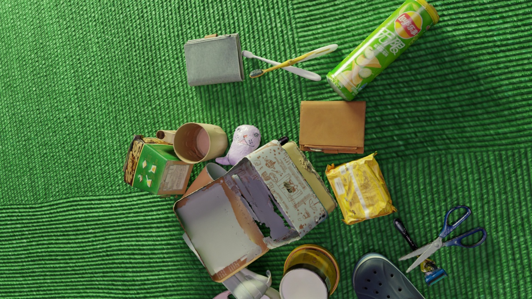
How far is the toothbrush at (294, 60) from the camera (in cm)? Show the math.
Opposite edges: (249, 76), (337, 46)
Actual span across the view ≈ 19.1 cm
Span in the image = √((337 − 249)² + (76 − 46)²) = 93 px
Focal length ≈ 380 px
Depth = focal length × actual span / span in the image = 380 × 19.1 / 93 = 78.0 cm
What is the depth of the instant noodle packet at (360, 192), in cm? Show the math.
Opposite edges: (350, 161), (370, 219)
Actual span across the view ≈ 12.1 cm
Span in the image = √((370 − 350)² + (219 − 161)²) = 61 px
Depth = focal length × actual span / span in the image = 380 × 12.1 / 61 = 75.4 cm
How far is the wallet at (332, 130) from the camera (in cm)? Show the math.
Opposite edges: (299, 127), (364, 127)
Actual span across the view ≈ 13.3 cm
Span in the image = 364 − 299 = 65 px
Depth = focal length × actual span / span in the image = 380 × 13.3 / 65 = 77.8 cm
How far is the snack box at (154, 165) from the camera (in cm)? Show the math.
Opposite edges: (126, 157), (189, 178)
Actual span across the view ≈ 14.4 cm
Span in the image = √((189 − 126)² + (178 − 157)²) = 66 px
Depth = focal length × actual span / span in the image = 380 × 14.4 / 66 = 82.9 cm
